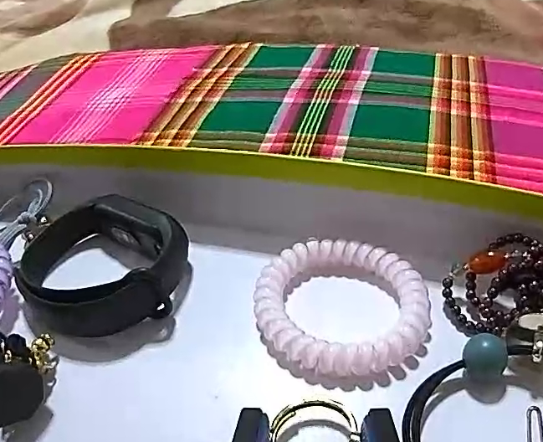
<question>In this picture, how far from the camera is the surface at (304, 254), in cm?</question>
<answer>17 cm or so.</answer>
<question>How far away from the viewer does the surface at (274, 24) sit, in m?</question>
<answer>The depth is 0.54 m.</answer>
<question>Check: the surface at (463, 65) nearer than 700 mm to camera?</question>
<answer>Yes.</answer>
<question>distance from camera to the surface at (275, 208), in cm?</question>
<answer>Estimated at 18 cm.</answer>
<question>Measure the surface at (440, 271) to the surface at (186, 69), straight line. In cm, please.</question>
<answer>Approximately 23 cm.</answer>
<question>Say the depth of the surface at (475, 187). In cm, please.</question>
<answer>About 15 cm from the camera.</answer>
